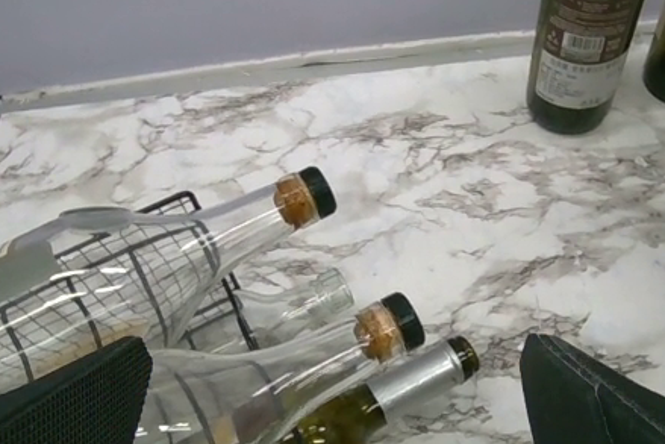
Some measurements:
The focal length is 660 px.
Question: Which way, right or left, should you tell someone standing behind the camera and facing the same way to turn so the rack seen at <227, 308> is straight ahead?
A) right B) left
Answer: B

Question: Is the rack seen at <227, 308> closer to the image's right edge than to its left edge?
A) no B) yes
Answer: A

